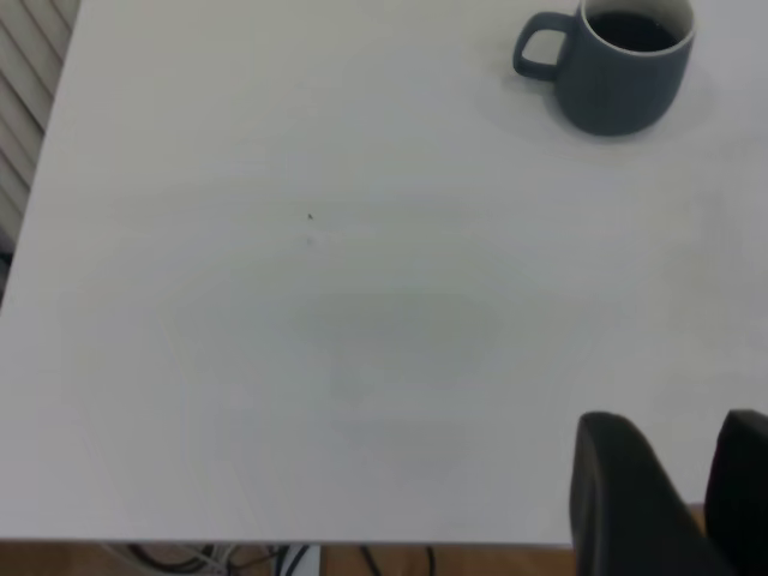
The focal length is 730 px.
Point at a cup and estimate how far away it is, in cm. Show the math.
Pixel: (618, 78)
Edges: (514, 68), (685, 68)
Span in the image = 685 − 514 = 171 px
Physical span ≈ 13.3 cm
Depth = focal length × physical span ÷ span in the image = 730 × 13.3 ÷ 171 = 56.8 cm
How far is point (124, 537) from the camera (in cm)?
45.8
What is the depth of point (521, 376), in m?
0.498
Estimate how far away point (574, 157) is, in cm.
58.0
